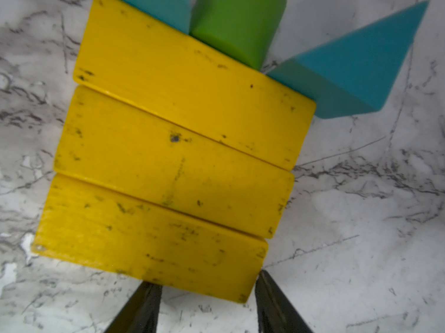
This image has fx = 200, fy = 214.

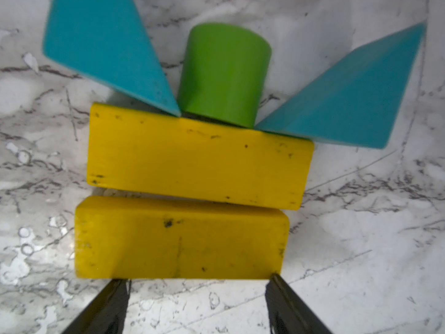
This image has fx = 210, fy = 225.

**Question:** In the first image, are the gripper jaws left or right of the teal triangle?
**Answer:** left

